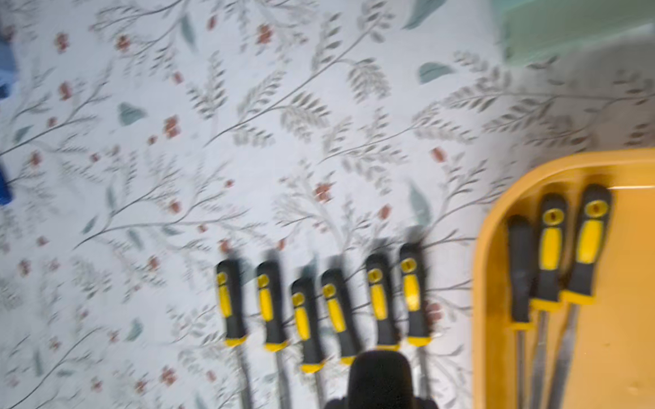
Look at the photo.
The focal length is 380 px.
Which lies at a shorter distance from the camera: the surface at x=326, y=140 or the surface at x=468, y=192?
The surface at x=468, y=192
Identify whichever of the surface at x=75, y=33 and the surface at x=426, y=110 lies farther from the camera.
The surface at x=75, y=33
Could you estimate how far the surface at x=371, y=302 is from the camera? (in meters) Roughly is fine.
Approximately 0.25 m
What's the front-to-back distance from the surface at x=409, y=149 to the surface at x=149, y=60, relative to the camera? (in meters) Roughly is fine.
Approximately 0.10 m
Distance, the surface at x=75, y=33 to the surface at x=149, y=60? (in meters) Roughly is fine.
Approximately 0.09 m
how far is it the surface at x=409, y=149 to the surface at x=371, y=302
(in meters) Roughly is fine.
Approximately 0.10 m
